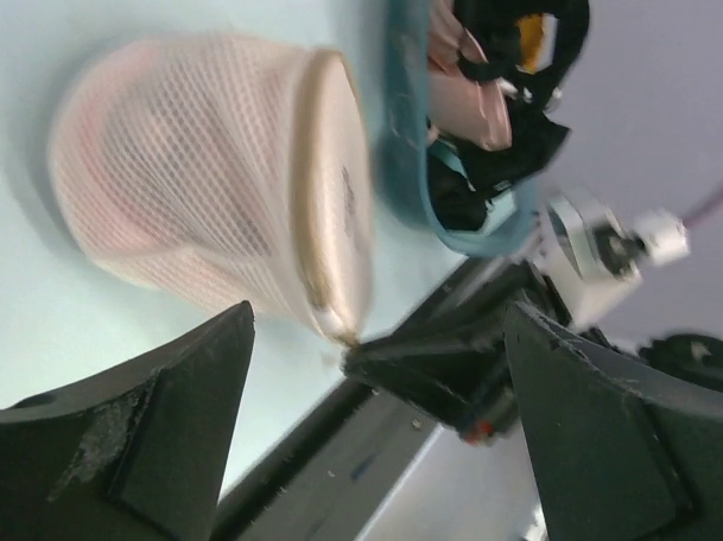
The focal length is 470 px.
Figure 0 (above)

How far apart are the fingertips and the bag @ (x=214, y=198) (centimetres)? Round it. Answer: 12
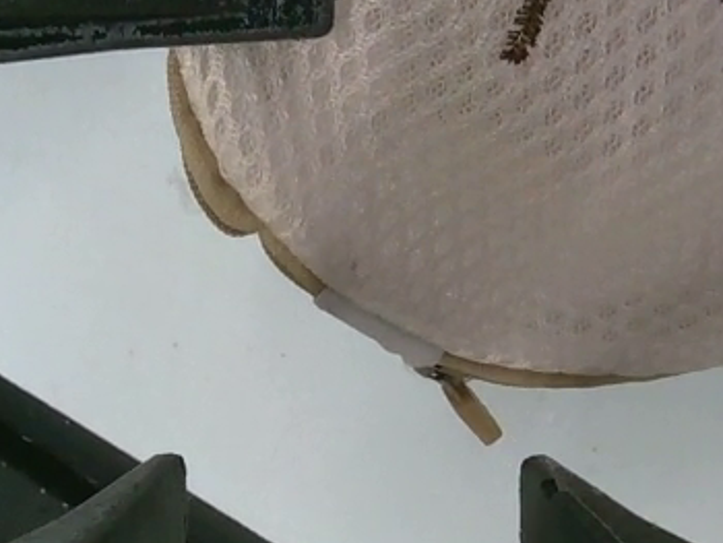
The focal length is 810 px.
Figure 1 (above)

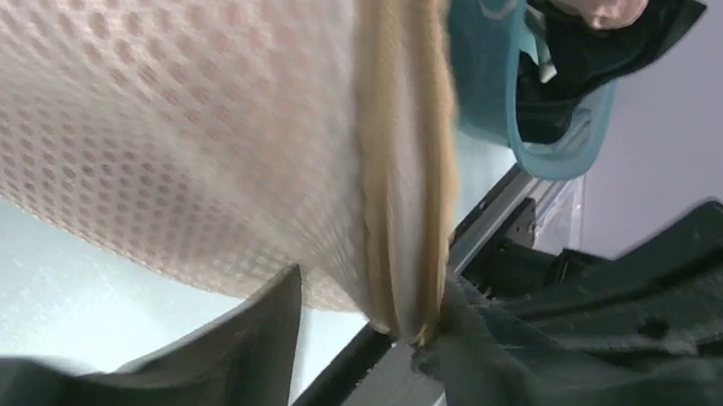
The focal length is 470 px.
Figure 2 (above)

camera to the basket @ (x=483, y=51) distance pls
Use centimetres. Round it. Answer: 30
